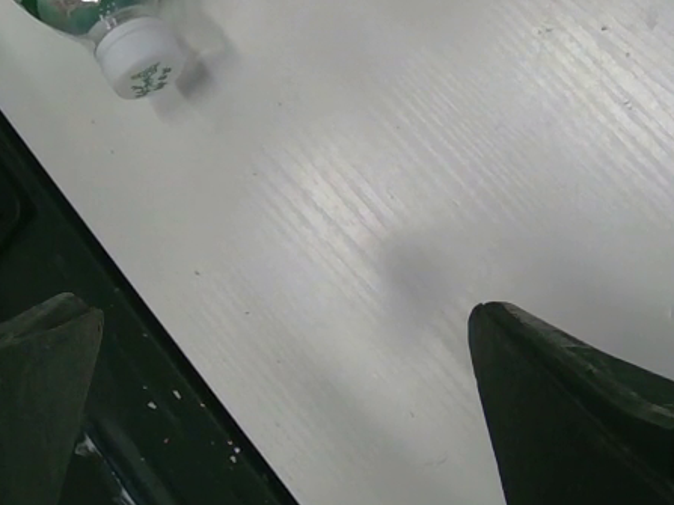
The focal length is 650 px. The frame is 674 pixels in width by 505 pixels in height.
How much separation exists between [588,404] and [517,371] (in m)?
0.028

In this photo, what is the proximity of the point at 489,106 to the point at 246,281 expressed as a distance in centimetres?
11.9

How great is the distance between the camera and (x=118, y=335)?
29.6 cm

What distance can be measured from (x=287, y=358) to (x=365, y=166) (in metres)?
0.084

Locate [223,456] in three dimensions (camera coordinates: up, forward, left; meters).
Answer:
(-0.088, 0.282, 0.049)

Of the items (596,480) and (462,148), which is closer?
(596,480)

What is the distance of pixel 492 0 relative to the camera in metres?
0.232

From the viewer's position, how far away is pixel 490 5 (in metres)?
0.233

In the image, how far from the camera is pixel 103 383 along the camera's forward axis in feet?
0.986

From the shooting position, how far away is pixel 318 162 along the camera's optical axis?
25.8 cm

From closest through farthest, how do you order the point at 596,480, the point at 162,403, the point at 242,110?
the point at 596,480 < the point at 242,110 < the point at 162,403

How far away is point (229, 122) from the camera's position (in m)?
0.271

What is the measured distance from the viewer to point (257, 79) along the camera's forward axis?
0.266 metres

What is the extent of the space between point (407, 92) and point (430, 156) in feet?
0.084

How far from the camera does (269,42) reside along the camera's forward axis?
26.2 cm

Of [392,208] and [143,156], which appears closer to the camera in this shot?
[392,208]

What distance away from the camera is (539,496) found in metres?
0.112

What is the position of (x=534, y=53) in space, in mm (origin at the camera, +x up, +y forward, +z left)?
(69, 229, -68)

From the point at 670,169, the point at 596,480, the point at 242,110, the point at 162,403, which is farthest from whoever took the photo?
the point at 162,403

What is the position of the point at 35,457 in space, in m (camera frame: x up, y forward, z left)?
(-0.036, 0.112, 0.053)

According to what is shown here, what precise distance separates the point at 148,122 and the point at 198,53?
0.126 ft

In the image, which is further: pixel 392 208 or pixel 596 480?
pixel 392 208
